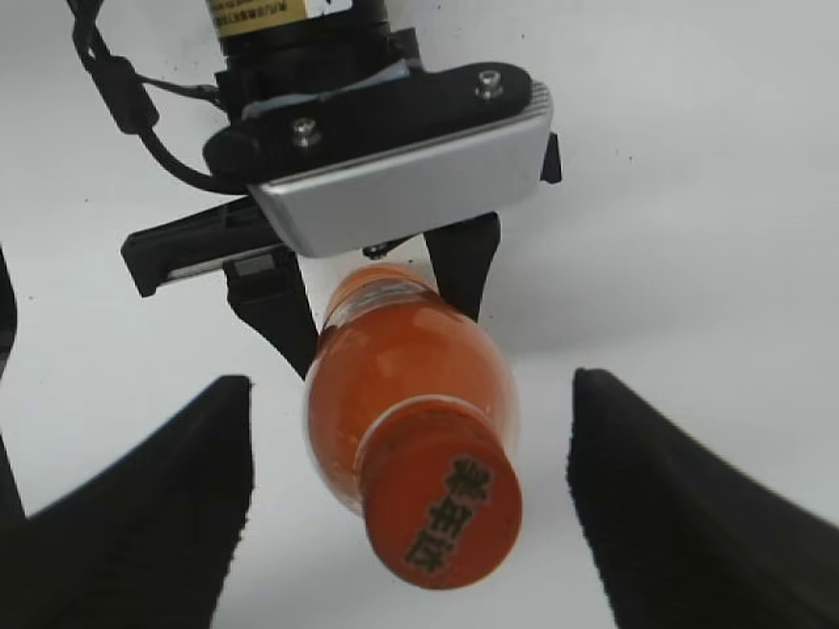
* **the label at pixel <237, 22> gripper-relative location:** left 51 mm / up 66 mm / forward 111 mm
* **finger alignment to the orange cap at pixel <441, 490>:** right 4 mm / down 8 mm
